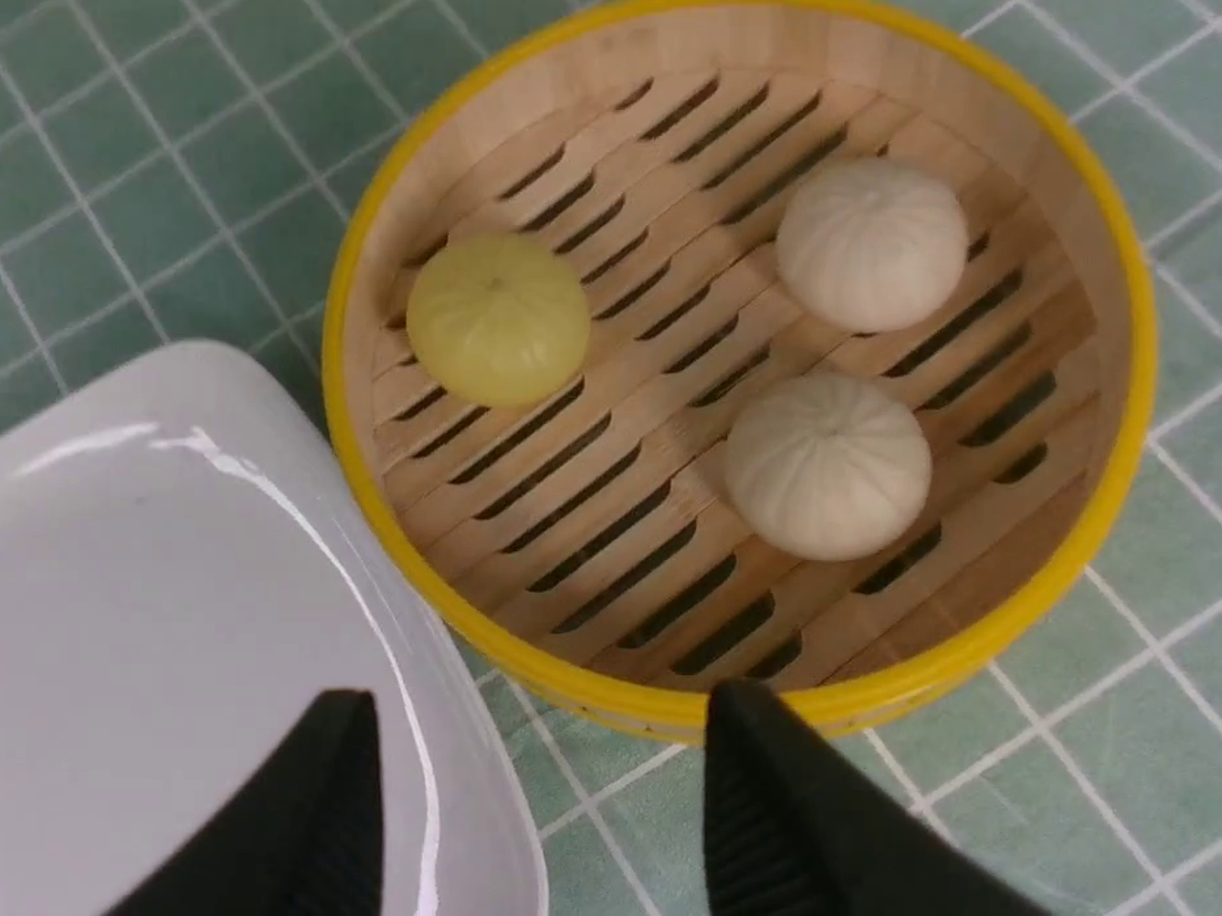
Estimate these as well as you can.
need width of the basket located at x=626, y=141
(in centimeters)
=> Approx. 22.2 centimeters
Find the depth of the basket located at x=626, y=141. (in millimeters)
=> Approx. 398 millimeters
